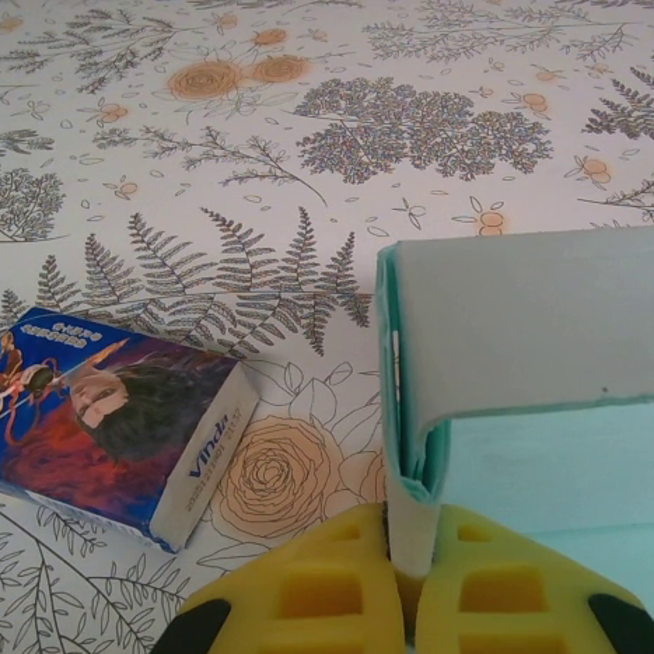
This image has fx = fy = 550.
- distance left right from fingers to the small blue card pack at (111, 426)?
- 7.9 cm to the left
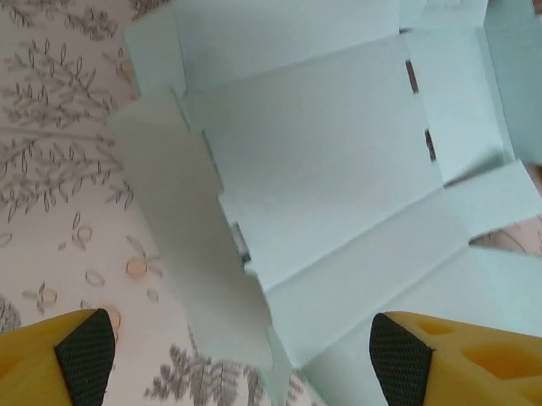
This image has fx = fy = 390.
- distance left right from fingers to the paper box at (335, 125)?
- 4.5 cm to the right
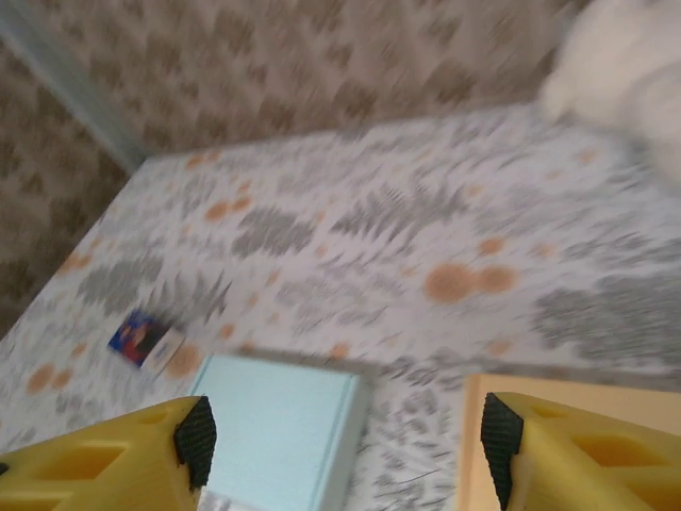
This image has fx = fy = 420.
- distance left right from fingers to the box at (289, 421)?
- 4.0 cm to the left
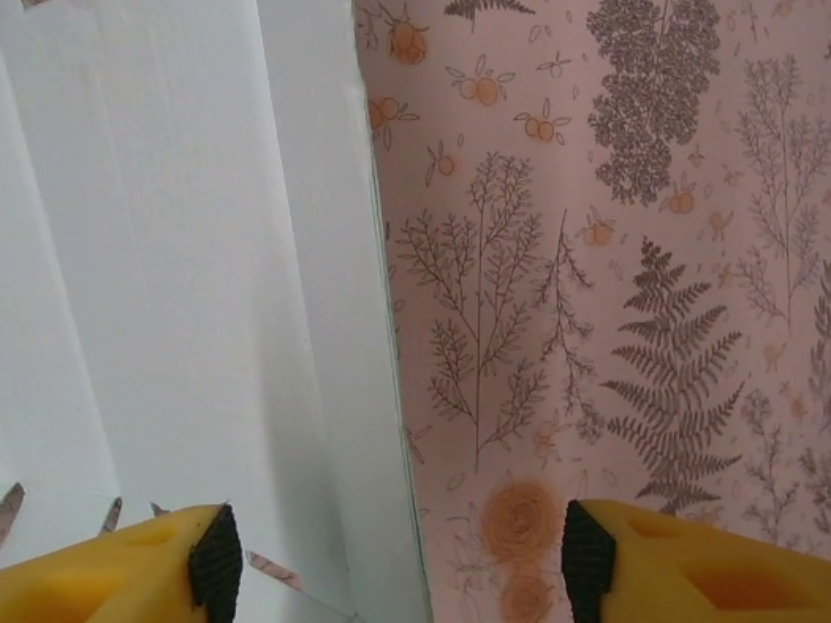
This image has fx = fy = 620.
- distance left right from fingers to the paper box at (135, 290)?
- 6.7 cm to the left
